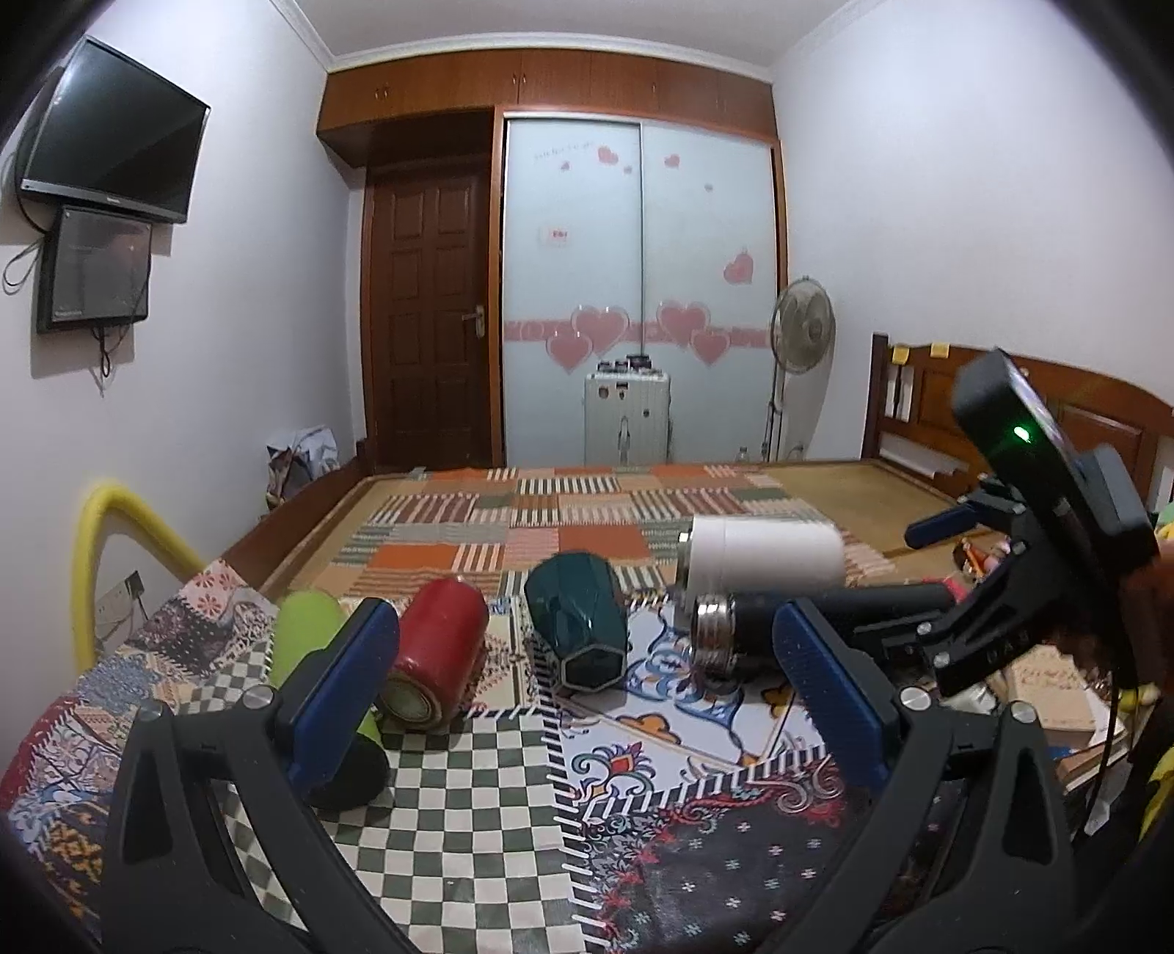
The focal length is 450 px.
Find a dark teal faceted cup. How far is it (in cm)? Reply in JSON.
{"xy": [580, 624], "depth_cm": 27.1}
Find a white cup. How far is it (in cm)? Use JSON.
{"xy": [762, 562], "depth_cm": 31.9}
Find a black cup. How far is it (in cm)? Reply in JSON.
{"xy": [756, 621], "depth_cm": 25.9}
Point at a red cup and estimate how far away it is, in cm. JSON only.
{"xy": [437, 654], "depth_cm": 24.1}
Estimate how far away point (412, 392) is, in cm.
268.4
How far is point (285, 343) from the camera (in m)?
1.73
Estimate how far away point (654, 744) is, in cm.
22.9
